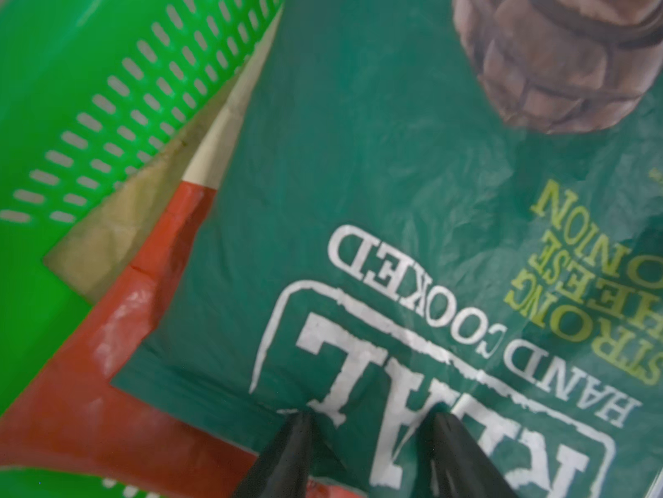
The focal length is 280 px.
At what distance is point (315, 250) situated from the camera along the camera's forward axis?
8.2 centimetres

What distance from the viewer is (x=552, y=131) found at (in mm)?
82

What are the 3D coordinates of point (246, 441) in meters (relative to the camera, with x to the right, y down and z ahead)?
(-0.025, 0.055, 0.086)

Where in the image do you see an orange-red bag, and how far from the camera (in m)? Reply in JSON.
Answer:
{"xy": [84, 410], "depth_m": 0.091}

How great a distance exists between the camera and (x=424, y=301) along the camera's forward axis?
0.08 m

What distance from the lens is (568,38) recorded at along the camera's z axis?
0.08 metres

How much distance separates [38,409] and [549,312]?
0.16 m

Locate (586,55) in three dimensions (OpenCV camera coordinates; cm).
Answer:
(7.9, -5.6, 8.0)

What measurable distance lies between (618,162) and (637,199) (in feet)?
0.05

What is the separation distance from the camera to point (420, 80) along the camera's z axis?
0.08m

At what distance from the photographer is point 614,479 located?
0.09 m

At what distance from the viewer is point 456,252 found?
0.264ft

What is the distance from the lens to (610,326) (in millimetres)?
82

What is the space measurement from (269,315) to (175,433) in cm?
4.9

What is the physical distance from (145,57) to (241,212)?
57 millimetres
